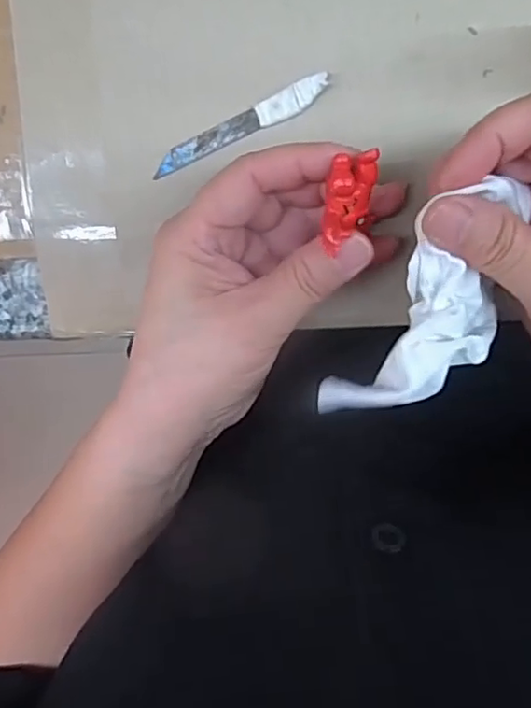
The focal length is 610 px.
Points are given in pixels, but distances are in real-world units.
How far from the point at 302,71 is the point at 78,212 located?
11.4cm

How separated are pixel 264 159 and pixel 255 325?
59 millimetres

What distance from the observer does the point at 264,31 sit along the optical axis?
0.24 metres

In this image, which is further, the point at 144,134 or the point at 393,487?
the point at 144,134

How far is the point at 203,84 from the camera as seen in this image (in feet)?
0.83

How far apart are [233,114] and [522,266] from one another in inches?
5.29

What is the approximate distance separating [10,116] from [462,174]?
0.19 meters

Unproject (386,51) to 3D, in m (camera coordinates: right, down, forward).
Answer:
(0.050, -0.125, 0.243)

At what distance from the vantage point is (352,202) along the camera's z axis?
0.695 ft

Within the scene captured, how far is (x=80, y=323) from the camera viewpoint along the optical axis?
0.28 metres

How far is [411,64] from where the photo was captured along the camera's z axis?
243 mm

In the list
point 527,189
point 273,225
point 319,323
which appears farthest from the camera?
point 319,323

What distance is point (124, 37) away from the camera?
0.824 feet

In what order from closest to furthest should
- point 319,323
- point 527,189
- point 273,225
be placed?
point 527,189
point 273,225
point 319,323

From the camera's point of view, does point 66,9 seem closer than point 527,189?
No

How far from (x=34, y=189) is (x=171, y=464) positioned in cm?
13.6

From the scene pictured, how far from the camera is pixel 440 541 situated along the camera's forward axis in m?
0.20

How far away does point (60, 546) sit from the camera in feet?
0.87

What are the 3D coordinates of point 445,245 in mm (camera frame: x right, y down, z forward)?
(60, -37, 198)

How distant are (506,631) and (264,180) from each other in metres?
0.16

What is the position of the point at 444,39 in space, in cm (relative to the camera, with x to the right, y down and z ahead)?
(7.4, -13.0, 24.1)

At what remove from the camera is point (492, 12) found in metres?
0.24
